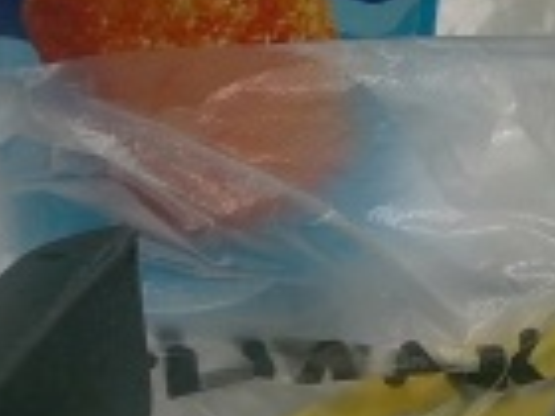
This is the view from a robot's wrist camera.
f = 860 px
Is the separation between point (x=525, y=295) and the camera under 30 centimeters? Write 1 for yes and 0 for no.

1

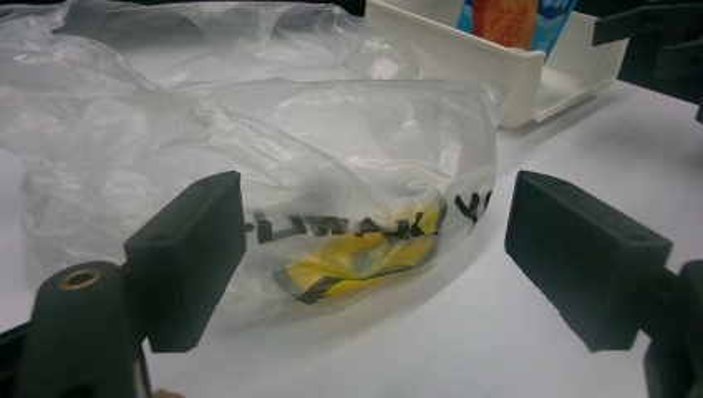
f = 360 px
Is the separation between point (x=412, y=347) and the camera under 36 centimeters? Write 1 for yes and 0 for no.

1

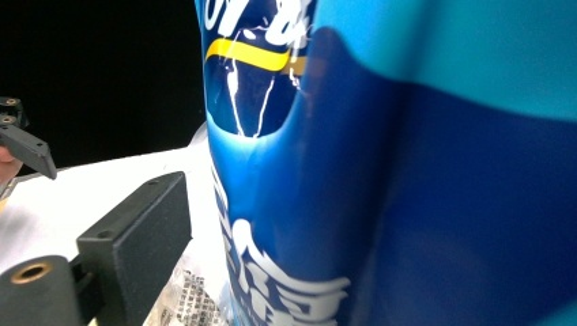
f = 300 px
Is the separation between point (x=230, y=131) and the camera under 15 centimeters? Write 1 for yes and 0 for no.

1

